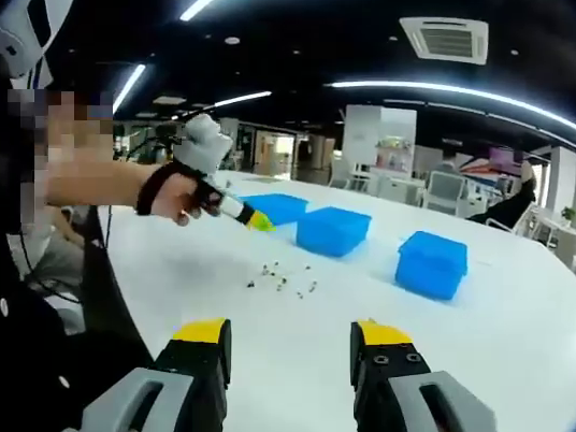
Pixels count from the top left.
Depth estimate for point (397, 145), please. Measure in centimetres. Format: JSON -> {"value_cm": 361.8}
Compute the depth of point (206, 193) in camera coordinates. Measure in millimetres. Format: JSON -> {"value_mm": 278}
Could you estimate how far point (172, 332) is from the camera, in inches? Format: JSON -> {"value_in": 7.6}
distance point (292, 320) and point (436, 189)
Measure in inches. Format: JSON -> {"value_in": 104.5}
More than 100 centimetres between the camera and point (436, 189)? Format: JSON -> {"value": true}
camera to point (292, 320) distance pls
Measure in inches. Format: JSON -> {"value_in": 9.4}
